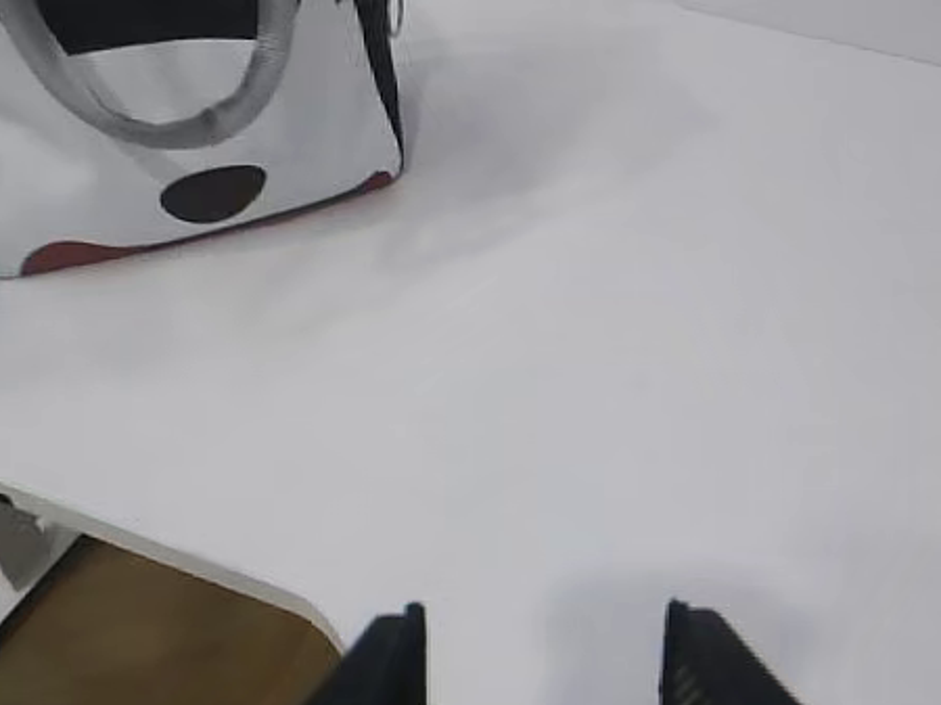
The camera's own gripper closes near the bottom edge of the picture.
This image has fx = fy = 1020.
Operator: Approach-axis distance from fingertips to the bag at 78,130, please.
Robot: Approximately 15 inches.
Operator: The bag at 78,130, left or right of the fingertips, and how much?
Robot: Left by 8 inches.
